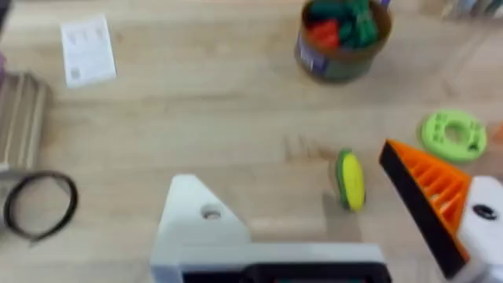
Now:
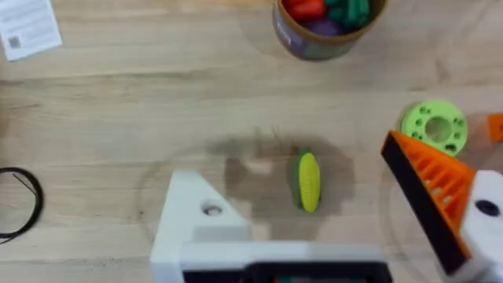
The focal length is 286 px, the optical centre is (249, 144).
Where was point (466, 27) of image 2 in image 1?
[465, 56]
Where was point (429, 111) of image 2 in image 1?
[445, 117]
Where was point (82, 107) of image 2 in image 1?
[126, 122]
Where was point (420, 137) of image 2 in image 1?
[441, 139]
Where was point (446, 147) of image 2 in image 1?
[469, 147]
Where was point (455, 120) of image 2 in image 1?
[471, 124]
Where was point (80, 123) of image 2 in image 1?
[123, 134]
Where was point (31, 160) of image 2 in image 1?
[74, 167]
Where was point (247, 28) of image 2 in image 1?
[273, 60]
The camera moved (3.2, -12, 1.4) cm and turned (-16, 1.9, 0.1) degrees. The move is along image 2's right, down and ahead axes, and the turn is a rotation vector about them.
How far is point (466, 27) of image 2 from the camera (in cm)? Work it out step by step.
In image 1: (465, 56)
Lens distortion: small
Corrected for the turn = (465, 56) rotated by (16, -1.9, -0.1) degrees = (479, -39)
Disparity in y = -39 − 27 = -66 px
Pixels from centre = -39 − 144 = -183 px
Depth = (focal length × move down − pixels from centre × move ahead) ÷ disparity = (286 × (-12) − (-183) × 1.4) ÷ (-66) = (-3432 − (-256.2)) ÷ (-66) = -3175.8 ÷ (-66) = 48.1 cm
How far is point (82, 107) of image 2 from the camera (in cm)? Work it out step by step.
In image 1: (126, 122)
Lens distortion: small
Corrected for the turn = (126, 122) rotated by (16, -1.9, -0.1) degrees = (106, 37)
Disparity in y = 37 − 107 = -70 px
Pixels from centre = 37 − 144 = -107 px
Depth = (focal length × move down − pixels from centre × move ahead) ÷ disparity = (286 × (-12) − (-107) × 1.4) ÷ (-70) = (-3432 − (-149.8)) ÷ (-70) = -3282.2 ÷ (-70) = 46.9 cm
